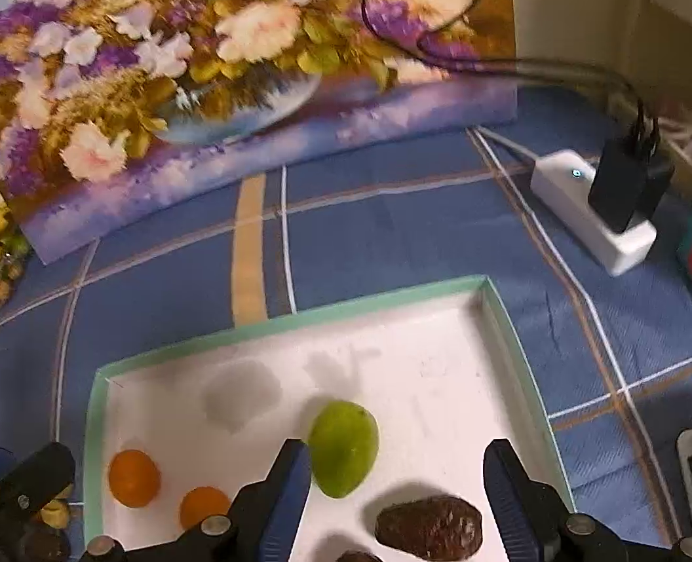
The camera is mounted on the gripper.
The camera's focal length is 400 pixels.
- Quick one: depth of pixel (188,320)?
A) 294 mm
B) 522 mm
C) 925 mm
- A)
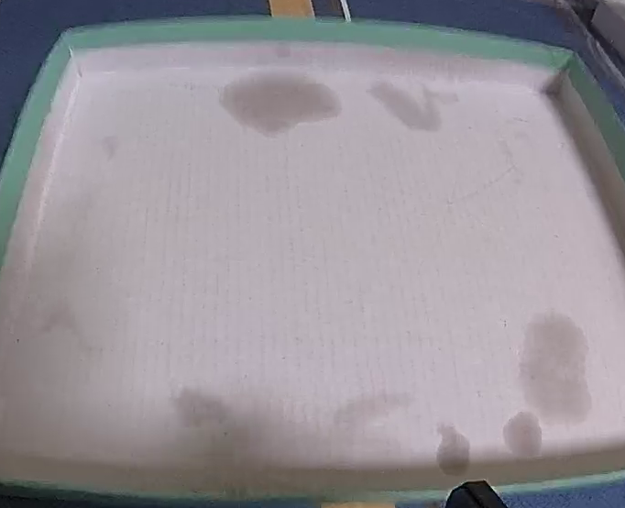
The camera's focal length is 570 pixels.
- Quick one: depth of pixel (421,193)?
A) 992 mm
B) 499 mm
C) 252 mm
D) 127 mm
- C)
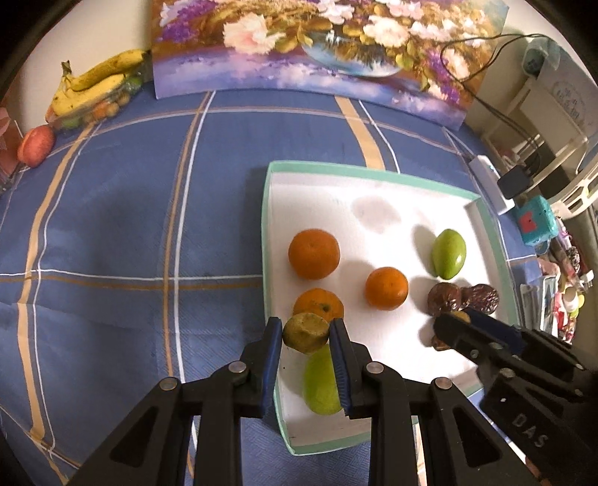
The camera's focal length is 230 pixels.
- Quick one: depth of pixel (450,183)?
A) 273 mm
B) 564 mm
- A)
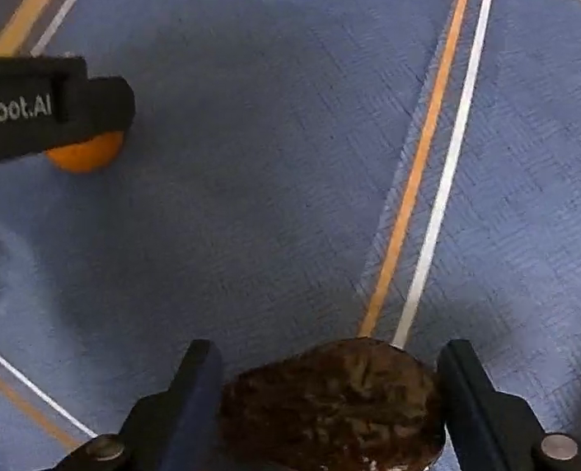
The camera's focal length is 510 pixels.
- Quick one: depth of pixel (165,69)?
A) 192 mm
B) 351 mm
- A)
